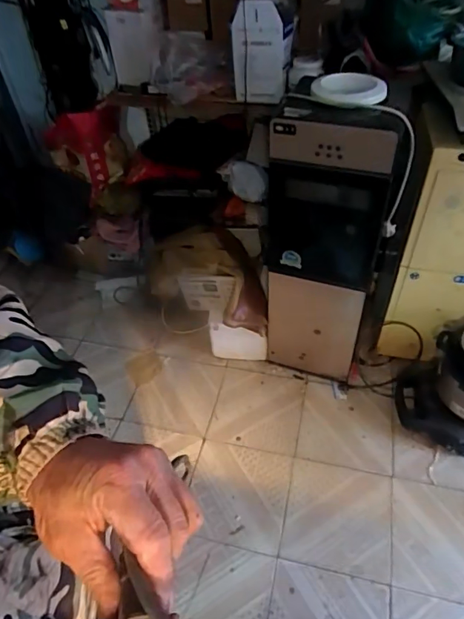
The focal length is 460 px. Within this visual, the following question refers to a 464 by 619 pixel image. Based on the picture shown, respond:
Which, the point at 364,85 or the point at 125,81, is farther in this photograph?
the point at 125,81

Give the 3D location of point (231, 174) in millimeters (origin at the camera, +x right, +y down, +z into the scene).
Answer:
(-3, -475, 1617)

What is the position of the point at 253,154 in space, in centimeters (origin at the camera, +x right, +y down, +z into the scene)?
(7.4, -53.0, 157.2)

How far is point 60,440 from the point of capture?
1.024ft

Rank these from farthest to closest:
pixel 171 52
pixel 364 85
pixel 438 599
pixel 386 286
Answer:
pixel 386 286 > pixel 171 52 > pixel 438 599 > pixel 364 85

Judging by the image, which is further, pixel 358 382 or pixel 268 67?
pixel 358 382

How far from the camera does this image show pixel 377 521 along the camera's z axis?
1284 mm

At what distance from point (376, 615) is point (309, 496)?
0.326m

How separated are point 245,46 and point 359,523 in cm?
135.2

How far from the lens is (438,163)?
3.495 feet

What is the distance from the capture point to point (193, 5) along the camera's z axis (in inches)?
49.81

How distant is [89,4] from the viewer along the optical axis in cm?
142.6

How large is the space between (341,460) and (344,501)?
12.1 cm

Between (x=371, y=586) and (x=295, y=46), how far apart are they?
1.485 metres

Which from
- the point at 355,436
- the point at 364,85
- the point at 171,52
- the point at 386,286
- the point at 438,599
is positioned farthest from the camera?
the point at 386,286

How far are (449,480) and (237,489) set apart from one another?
2.055 ft

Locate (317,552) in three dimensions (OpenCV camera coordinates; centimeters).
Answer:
(23.2, 66.2, 125.0)

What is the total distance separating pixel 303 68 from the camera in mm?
1237

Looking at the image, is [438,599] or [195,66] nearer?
[438,599]

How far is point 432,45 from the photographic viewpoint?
3.812ft

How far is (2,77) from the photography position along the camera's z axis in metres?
1.919

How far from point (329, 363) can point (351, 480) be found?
365 millimetres

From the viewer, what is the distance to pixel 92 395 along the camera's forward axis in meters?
0.358
